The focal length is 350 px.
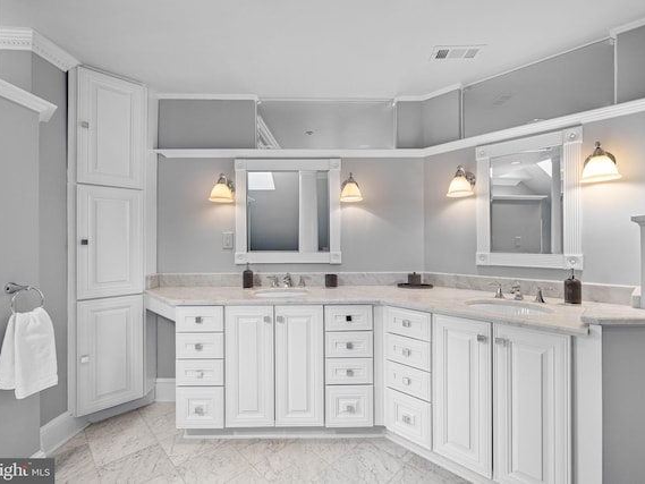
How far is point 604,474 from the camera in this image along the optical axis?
56.4 inches

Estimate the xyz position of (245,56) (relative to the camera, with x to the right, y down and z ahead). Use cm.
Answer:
(-50, -123, 234)

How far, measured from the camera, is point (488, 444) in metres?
1.76

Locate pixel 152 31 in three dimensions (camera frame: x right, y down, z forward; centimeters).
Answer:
(-99, -123, 210)

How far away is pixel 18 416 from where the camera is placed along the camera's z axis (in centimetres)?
174

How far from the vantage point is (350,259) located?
2955mm

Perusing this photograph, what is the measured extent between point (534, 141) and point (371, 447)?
7.44 ft

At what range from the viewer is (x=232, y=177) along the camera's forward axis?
116 inches

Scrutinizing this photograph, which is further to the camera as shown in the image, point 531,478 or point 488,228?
point 488,228

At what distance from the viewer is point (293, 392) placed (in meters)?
2.31

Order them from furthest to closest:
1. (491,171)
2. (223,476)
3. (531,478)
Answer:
(491,171), (223,476), (531,478)

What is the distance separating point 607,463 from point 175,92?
3.56 metres

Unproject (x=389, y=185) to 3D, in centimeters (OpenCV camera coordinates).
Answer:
(57, -48, 294)

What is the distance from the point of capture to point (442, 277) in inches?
111

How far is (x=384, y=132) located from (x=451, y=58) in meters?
0.82

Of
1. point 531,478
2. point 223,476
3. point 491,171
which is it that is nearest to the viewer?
point 531,478

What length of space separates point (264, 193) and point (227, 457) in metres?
1.88

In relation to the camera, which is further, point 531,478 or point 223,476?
point 223,476

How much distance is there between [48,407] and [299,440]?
161 centimetres

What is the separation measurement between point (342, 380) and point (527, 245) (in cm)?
155

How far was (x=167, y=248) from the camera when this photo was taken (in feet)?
9.72

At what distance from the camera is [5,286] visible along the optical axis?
1676 mm

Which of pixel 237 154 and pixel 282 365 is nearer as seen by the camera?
pixel 282 365
